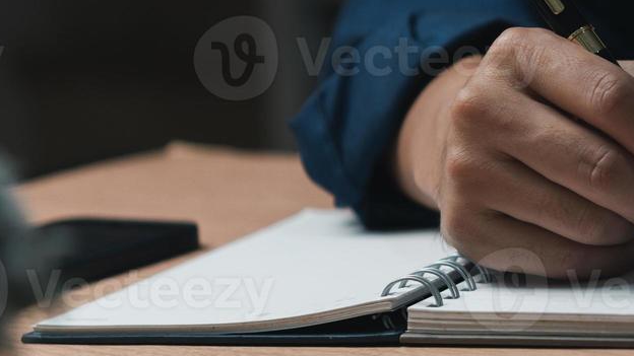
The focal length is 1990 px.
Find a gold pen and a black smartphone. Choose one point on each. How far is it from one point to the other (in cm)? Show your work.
Gold pen: pixel (569, 25), depth ≈ 71.9 cm
Black smartphone: pixel (112, 245), depth ≈ 76.4 cm
Difference in the image plane ≈ 19.5 cm
Depth difference = 76.4 - 71.9 = 4.5 cm
Straight-line distance = √(difference in the image plane² + depth difference²) = √(19.5² + 4.5²) = 20.0 cm
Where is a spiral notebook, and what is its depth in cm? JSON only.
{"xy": [463, 300], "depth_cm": 64.4}
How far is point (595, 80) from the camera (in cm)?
65.7
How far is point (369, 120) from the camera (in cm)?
81.5
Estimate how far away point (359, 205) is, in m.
0.797
